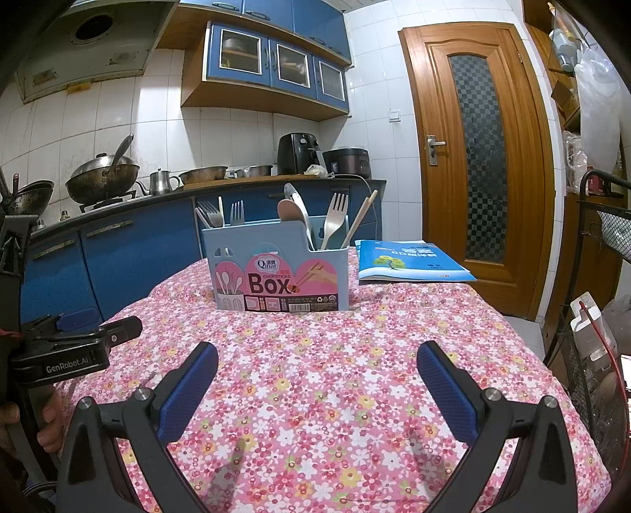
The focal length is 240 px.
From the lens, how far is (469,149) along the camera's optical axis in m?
1.024

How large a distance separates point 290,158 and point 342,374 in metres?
1.270

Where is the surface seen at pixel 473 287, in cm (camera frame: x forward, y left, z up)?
(124.4, -95.2, -7.7)

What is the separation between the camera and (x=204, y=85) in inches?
29.75

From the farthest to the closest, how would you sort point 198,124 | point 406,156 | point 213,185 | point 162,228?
1. point 406,156
2. point 198,124
3. point 213,185
4. point 162,228

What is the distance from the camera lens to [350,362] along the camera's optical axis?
198mm

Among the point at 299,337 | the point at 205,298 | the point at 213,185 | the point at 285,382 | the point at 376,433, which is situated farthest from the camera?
the point at 213,185

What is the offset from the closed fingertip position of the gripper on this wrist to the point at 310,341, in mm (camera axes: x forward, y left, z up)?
(104, 7, -30)

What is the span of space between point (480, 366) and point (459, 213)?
4.245 feet

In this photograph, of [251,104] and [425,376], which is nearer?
[425,376]

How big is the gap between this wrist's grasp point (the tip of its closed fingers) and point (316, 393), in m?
0.065

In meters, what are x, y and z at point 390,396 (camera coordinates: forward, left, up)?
(0.156, -0.054, -0.089)

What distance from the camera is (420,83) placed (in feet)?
3.279

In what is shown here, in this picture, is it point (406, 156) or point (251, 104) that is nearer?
point (251, 104)

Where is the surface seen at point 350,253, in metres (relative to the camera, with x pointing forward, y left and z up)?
(0.545, -0.076, 0.047)

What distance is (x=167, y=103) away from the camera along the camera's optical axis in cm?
83.9

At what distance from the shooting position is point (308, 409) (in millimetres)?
153

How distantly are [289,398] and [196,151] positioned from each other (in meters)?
1.315

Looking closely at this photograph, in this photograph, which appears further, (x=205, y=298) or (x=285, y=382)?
(x=205, y=298)

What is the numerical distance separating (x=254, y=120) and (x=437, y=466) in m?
1.655

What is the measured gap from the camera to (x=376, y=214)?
4.984 feet

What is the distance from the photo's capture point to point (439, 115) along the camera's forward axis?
3.371 feet

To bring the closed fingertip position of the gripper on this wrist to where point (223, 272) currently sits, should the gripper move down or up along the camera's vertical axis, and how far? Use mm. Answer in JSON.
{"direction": "up", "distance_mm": 40}

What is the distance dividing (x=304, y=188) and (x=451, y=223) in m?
0.863

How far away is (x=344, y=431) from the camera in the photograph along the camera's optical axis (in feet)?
0.432

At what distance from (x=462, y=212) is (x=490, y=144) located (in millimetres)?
457

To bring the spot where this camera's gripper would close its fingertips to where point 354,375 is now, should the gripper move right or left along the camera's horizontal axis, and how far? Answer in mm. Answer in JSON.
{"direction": "right", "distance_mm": 30}
